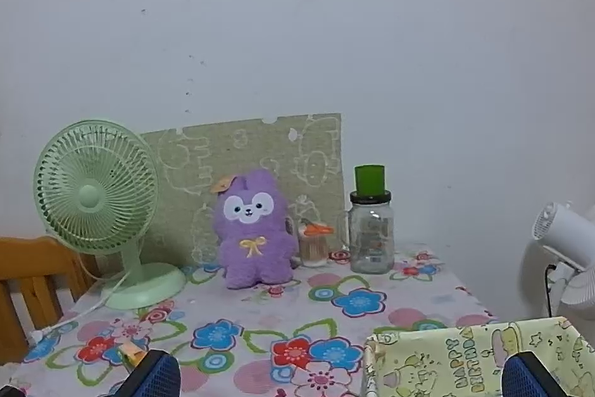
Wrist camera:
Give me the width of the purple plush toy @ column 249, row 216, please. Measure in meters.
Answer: 0.125 m.
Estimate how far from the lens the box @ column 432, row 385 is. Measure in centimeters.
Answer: 33.7 cm.
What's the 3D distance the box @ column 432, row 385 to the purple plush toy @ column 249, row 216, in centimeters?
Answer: 45.1 cm.
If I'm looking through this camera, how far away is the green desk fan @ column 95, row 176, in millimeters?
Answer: 492 mm.
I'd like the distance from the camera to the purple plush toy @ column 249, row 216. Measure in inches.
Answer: 26.5 in.
